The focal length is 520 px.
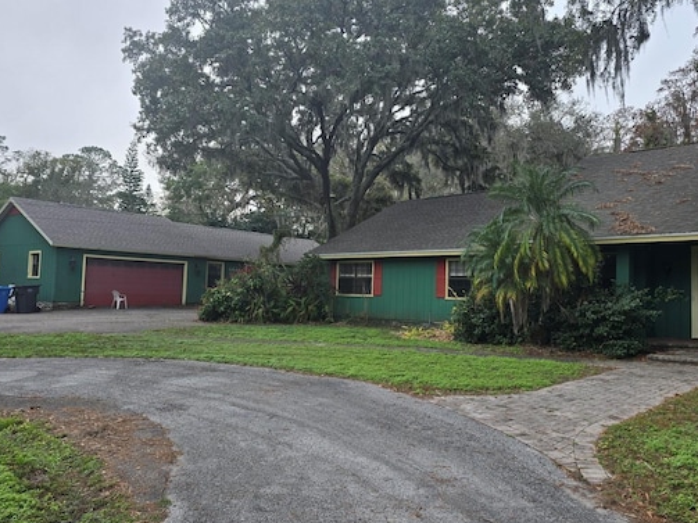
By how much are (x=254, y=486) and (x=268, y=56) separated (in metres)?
16.0

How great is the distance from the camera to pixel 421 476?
353 centimetres

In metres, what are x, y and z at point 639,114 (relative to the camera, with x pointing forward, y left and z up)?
(22.42, -12.92, 6.55)

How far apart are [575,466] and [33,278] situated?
837 inches

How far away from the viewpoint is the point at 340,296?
15.8m

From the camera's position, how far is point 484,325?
10776 mm

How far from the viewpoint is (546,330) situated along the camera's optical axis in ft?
33.2

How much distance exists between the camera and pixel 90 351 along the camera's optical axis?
927 cm

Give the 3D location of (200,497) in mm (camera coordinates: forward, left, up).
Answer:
(3221, 895, -1433)

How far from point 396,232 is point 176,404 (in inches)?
425

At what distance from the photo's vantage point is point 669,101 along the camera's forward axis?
1964cm

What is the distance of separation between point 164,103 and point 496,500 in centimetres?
1768

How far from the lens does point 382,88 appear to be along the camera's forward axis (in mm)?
16314

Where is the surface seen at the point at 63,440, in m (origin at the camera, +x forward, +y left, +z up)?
(4.42, 2.33, -1.47)

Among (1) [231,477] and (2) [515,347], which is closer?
(1) [231,477]

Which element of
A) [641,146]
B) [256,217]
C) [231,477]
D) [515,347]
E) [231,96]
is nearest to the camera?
[231,477]

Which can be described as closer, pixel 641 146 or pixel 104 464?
pixel 104 464

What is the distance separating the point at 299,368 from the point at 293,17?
41.9 feet

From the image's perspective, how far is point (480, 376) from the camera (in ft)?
22.7

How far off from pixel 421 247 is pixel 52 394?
365 inches

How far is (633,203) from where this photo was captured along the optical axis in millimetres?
10975

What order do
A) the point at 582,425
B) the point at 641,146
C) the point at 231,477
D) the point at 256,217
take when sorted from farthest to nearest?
the point at 256,217
the point at 641,146
the point at 582,425
the point at 231,477

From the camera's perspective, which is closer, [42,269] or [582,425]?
[582,425]
